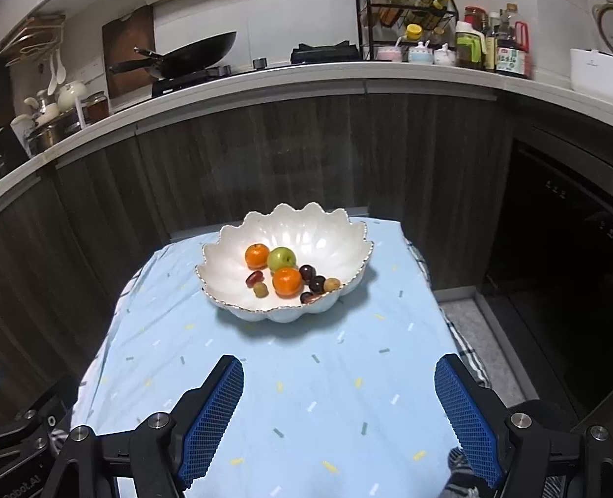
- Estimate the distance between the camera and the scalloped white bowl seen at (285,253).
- 0.504 meters
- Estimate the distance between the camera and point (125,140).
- 0.686 meters
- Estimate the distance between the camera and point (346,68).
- 0.596 meters
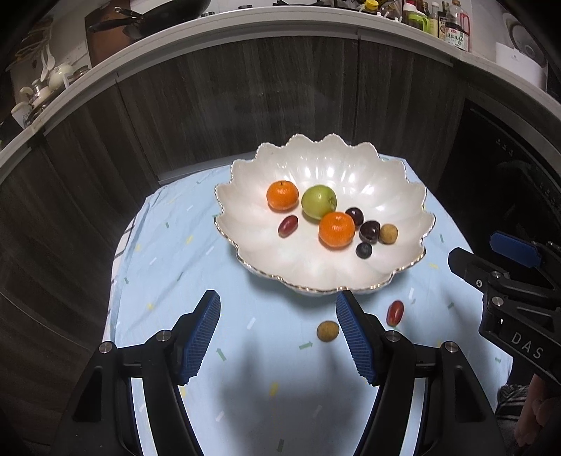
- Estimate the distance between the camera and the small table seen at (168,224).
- 0.335 meters
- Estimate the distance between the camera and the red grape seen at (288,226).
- 0.288 meters
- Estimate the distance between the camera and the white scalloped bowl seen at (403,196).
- 0.281 meters
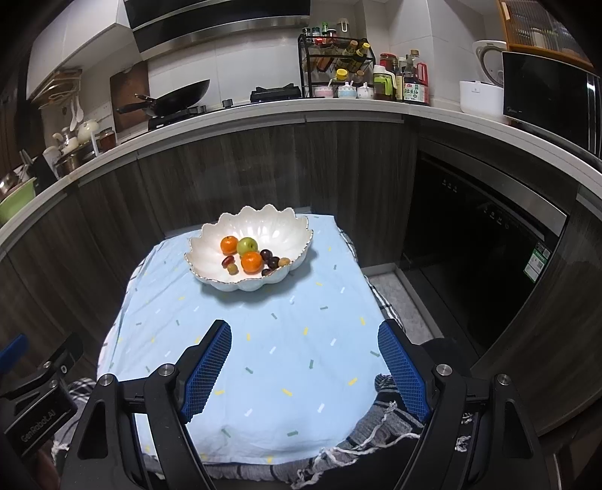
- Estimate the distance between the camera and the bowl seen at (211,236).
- 0.559 meters
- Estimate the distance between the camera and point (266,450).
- 0.226 meters
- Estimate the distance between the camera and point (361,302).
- 0.406 meters
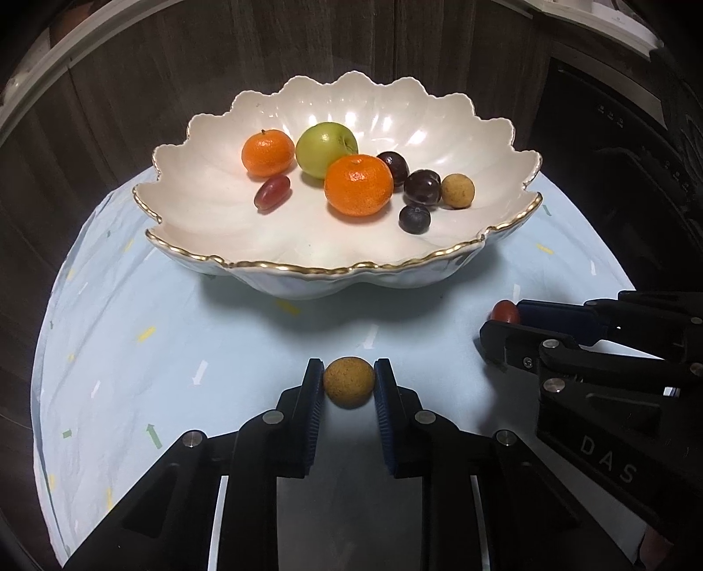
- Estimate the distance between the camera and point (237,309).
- 0.153 meters
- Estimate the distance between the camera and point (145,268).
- 0.172 meters
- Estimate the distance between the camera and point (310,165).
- 0.184 meters
